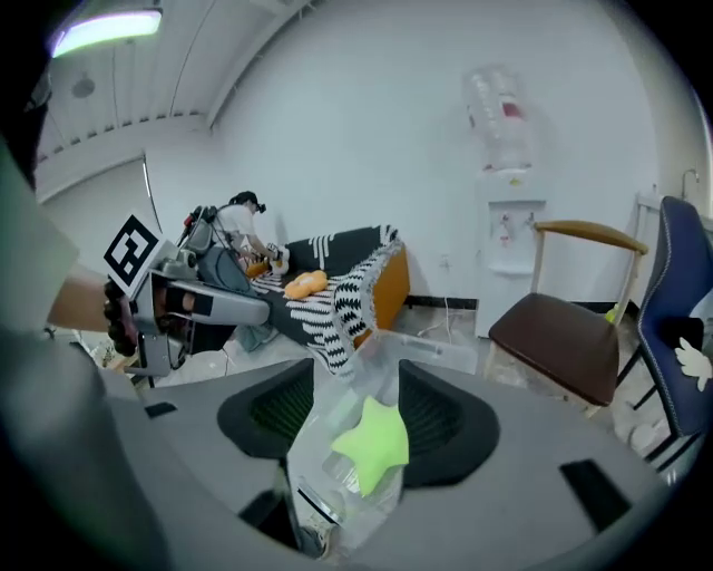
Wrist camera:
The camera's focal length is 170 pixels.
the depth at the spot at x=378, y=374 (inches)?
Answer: About 30.2 in.
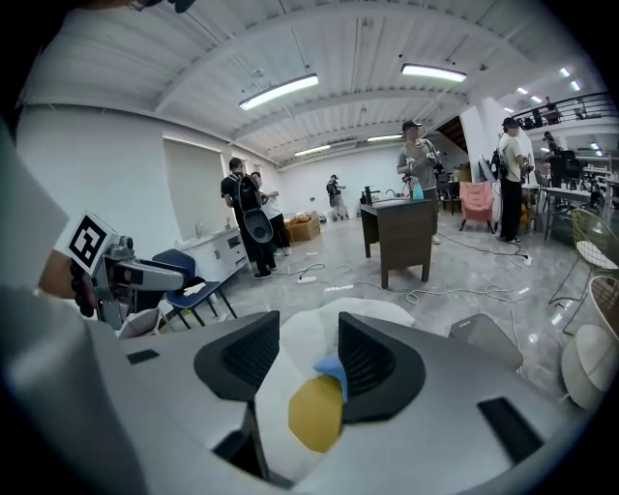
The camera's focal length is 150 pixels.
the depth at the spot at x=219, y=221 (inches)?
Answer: About 98.2 in.
